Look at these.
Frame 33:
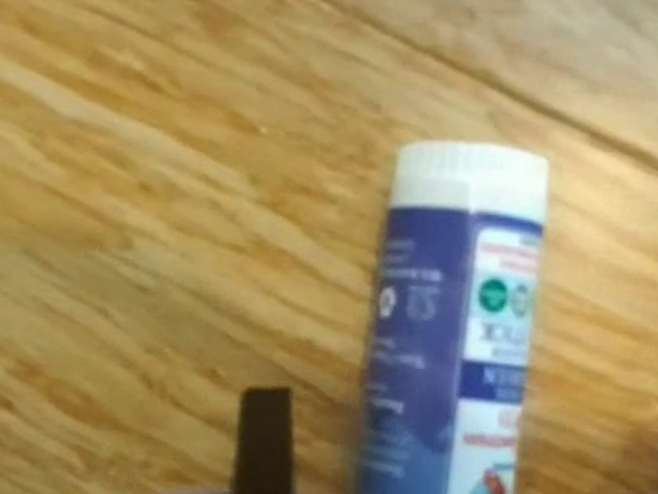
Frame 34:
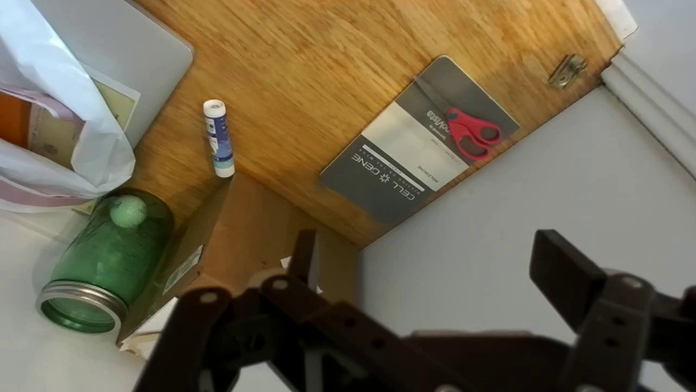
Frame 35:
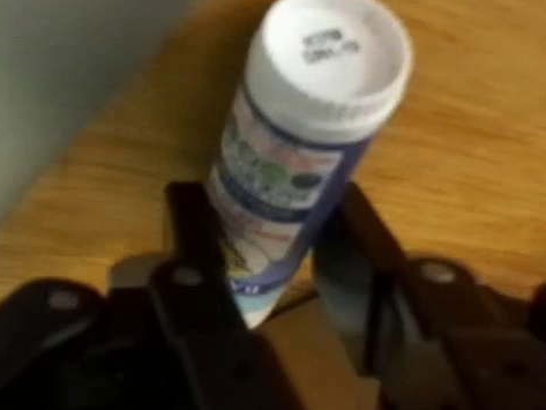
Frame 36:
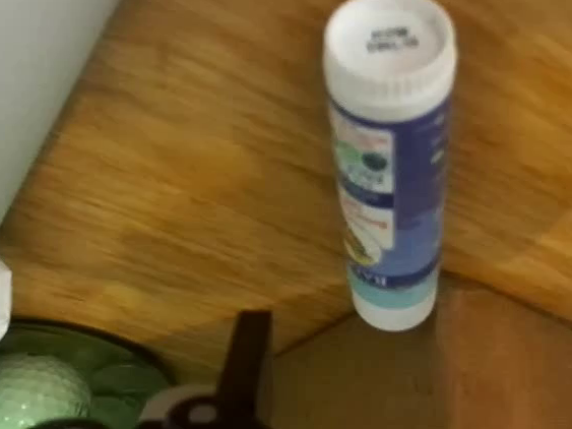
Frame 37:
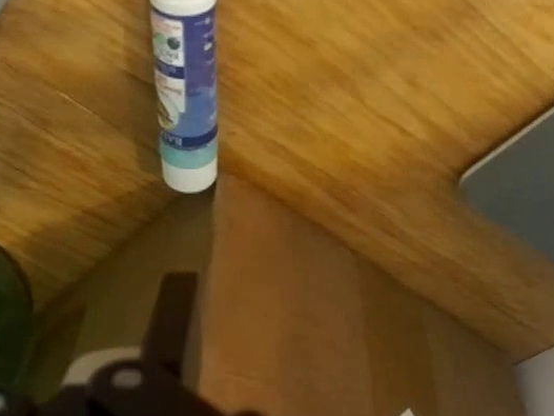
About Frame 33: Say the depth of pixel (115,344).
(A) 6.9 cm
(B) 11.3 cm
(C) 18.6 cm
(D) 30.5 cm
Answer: C
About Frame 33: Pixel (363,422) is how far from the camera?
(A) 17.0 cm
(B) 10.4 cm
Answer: A
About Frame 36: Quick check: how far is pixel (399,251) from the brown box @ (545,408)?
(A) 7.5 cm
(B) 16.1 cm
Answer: A
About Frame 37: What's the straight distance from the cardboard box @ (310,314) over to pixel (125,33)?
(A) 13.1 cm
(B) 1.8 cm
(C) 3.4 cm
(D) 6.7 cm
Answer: A
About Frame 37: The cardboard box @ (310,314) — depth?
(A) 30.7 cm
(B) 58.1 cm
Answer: A
